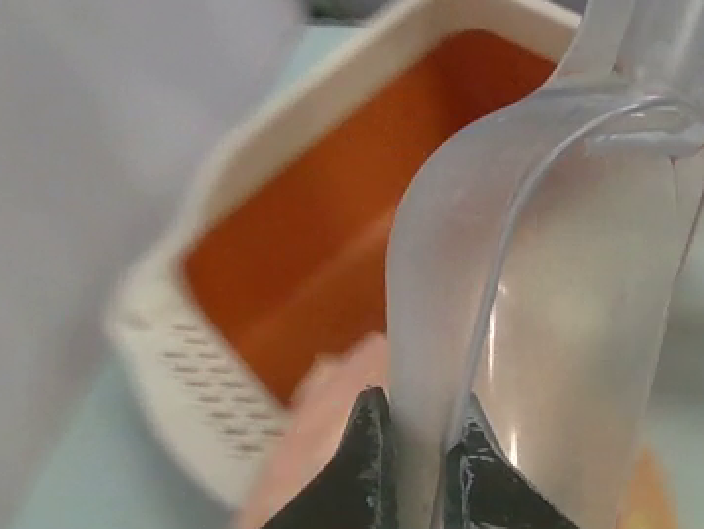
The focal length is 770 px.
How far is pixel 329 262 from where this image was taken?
25.68 inches

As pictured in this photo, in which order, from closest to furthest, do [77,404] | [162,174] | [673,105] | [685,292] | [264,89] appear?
[673,105], [685,292], [77,404], [162,174], [264,89]

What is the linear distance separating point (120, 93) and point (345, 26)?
1.021 feet

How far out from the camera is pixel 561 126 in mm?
127

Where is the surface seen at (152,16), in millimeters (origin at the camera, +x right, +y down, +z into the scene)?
(-178, -223, 732)

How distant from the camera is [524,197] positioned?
126 millimetres

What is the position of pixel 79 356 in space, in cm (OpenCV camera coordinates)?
(-23.5, 8.2, 69.2)

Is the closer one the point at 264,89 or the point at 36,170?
the point at 36,170

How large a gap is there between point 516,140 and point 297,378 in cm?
49.0

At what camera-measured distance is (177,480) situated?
59.4 cm

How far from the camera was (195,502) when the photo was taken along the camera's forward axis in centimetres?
57.7

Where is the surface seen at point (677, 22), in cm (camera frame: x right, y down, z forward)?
(5.5, -4.1, 12.7)

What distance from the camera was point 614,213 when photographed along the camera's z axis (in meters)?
0.139

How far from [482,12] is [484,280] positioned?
1.588ft

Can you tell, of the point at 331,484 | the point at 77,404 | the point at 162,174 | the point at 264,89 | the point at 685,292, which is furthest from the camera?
the point at 264,89

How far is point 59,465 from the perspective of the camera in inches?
25.34

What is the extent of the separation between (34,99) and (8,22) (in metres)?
0.057

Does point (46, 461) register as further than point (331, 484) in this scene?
Yes

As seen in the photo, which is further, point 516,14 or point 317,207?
point 317,207

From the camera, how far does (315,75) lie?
1.843 feet

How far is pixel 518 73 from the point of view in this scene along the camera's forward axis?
582mm

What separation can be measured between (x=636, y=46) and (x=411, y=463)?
0.259ft

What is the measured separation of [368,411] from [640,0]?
0.083m
